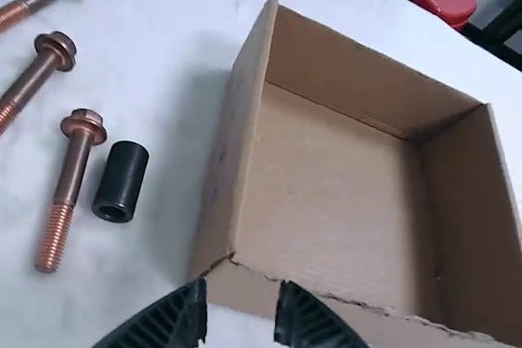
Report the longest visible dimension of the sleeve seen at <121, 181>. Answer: around 3.6 cm
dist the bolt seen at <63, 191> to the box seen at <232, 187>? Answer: Around 6.8 cm.
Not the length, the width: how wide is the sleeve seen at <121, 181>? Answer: Around 1.6 cm across.
